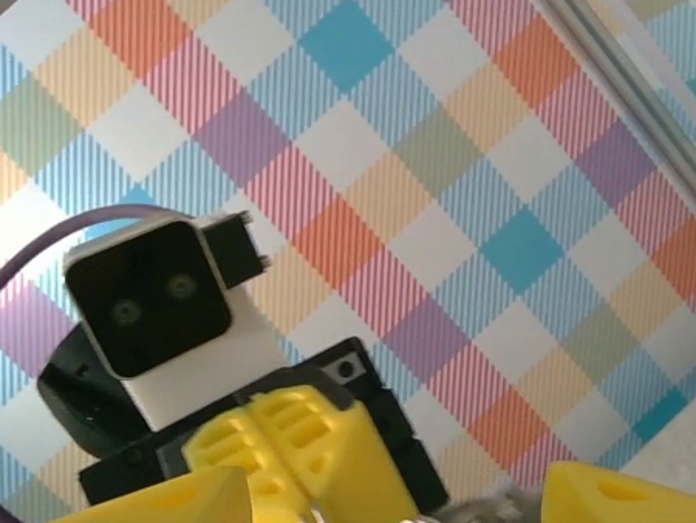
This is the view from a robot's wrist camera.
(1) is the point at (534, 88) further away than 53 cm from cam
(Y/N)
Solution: Y
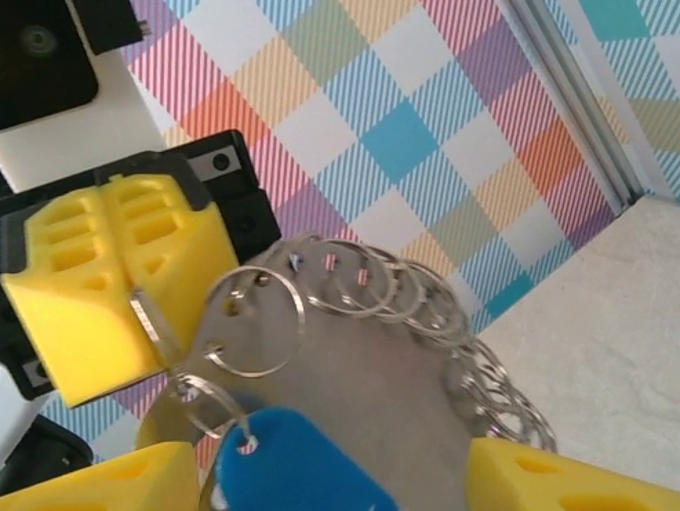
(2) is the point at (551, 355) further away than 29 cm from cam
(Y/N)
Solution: Y
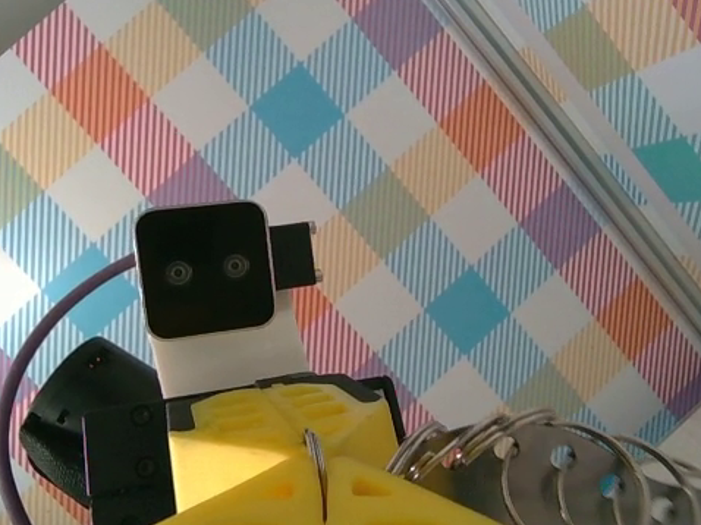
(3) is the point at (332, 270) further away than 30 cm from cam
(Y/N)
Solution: Y
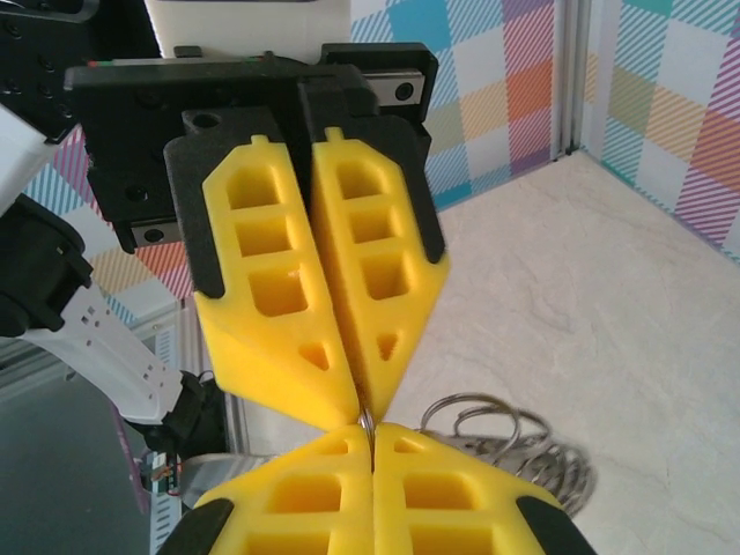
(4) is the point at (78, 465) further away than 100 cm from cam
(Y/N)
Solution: N
